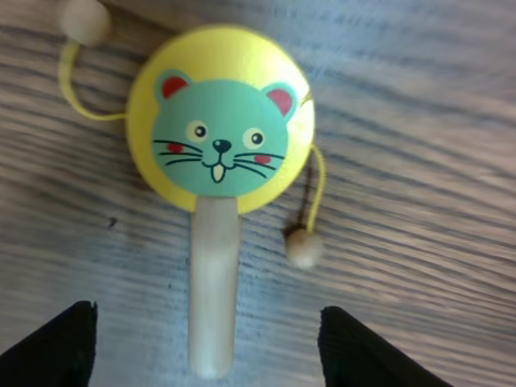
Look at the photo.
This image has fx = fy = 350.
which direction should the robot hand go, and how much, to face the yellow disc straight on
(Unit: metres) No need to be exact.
Move 0.00 m to the right and 0.05 m up to align with the yellow disc.
